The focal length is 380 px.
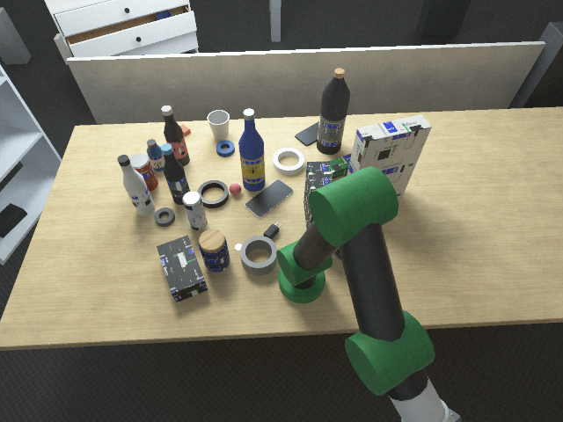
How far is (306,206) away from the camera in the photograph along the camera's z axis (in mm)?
1164

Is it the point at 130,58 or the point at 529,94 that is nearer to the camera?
the point at 130,58

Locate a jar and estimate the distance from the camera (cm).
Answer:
(214, 250), 100.3 cm

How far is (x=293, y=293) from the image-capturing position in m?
1.03

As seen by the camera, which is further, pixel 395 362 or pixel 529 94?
pixel 529 94

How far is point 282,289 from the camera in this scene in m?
1.04

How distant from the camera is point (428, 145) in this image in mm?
1414

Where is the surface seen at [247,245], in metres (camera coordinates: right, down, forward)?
(-0.098, 0.099, 1.101)

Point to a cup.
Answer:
[219, 129]

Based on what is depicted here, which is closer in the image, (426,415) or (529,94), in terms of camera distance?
(426,415)

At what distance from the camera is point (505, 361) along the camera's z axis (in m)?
1.57

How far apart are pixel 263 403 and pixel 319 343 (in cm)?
32.3

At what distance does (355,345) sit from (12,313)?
939 millimetres

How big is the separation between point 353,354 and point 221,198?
72.2 centimetres

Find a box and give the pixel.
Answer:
(181, 269)

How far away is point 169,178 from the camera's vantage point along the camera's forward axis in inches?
44.93

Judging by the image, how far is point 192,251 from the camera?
1.07m

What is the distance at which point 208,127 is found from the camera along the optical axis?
1463mm

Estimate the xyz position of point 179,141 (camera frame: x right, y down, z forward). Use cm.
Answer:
(-33.8, -22.8, 125.5)

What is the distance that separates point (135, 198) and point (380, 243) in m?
0.80
